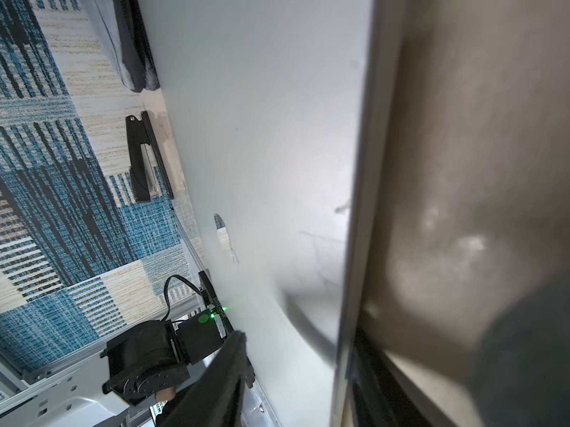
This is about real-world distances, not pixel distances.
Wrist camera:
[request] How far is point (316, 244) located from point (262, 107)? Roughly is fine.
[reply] 41 mm
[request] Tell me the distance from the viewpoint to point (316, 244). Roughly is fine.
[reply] 74 mm
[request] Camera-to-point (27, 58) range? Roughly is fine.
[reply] 395 mm
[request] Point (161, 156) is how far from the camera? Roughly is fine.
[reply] 460 mm
